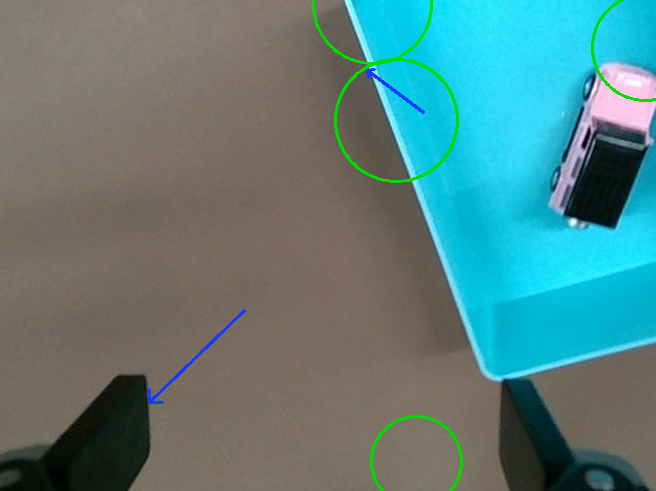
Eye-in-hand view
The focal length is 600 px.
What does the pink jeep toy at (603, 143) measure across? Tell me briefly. Best guess: 5.8 cm.
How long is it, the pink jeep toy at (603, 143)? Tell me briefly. Around 13.0 cm, longest side.
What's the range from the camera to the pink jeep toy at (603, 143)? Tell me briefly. Somewhere near 44.7 cm.
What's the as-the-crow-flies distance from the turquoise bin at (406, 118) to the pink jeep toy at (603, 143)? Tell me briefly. My estimate is 14.8 cm.
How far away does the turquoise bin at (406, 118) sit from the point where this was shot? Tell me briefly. Approximately 46.5 cm.
